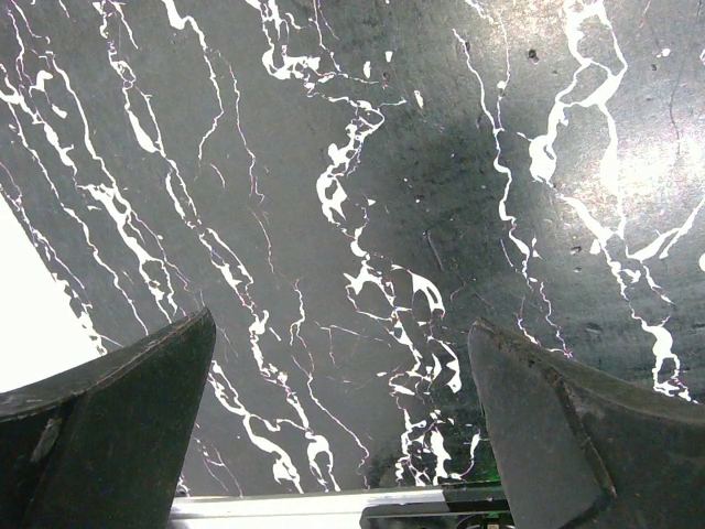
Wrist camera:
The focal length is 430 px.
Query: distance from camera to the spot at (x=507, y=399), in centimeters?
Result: 11.2 centimeters
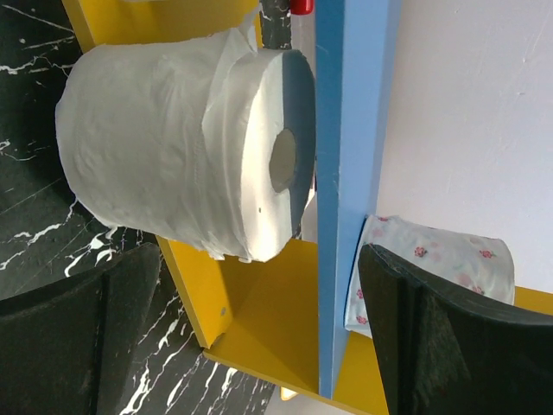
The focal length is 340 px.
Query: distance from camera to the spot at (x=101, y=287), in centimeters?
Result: 9.7 centimeters
